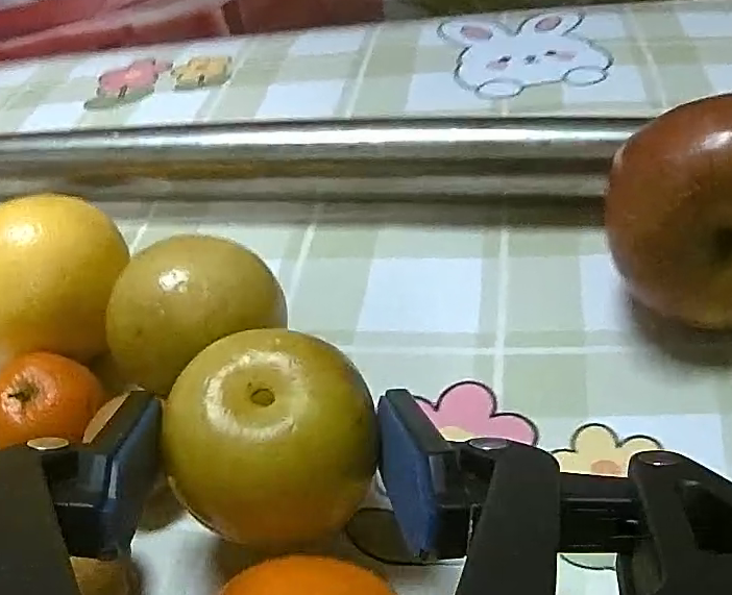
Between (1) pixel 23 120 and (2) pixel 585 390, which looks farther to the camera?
(1) pixel 23 120

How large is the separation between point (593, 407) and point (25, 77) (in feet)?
1.287

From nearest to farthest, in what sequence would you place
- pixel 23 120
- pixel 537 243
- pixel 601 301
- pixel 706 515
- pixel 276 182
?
pixel 706 515, pixel 601 301, pixel 537 243, pixel 276 182, pixel 23 120

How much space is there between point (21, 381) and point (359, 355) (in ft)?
0.323

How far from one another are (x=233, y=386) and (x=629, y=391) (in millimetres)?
122

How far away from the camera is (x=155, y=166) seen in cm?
29.0

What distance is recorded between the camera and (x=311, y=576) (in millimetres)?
119

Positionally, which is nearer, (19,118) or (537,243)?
(537,243)

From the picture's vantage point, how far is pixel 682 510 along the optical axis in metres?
0.081

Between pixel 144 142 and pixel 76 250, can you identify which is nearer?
pixel 76 250

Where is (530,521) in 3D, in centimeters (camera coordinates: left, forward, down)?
(-1.8, 8.1, 2.4)

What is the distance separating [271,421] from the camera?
0.127 m

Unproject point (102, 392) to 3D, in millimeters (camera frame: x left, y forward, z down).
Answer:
(75, 214, 28)

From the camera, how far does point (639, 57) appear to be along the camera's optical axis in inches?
13.21

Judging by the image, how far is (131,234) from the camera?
0.293 metres

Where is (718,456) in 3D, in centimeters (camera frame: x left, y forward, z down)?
(-9.2, 18.5, 4.2)

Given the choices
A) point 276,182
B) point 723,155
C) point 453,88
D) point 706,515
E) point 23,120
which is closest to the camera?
point 706,515

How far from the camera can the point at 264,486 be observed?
0.126 metres

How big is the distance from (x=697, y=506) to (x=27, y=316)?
0.191 m

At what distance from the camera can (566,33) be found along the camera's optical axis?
1.201 ft

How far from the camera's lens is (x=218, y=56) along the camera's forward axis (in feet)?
1.326

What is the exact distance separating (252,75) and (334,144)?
0.132 metres

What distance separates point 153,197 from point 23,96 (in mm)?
177
